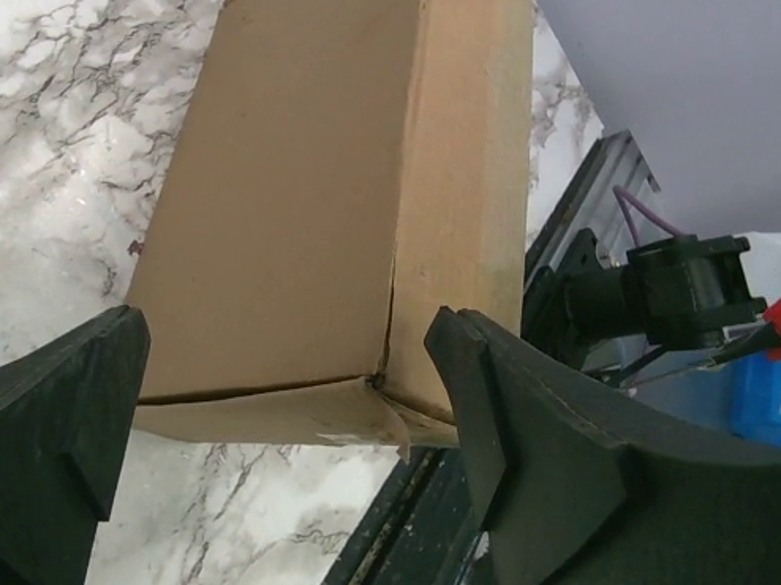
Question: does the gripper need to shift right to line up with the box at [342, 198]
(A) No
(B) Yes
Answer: B

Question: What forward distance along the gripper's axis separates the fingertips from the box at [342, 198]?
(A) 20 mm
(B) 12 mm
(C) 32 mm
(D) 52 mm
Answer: D

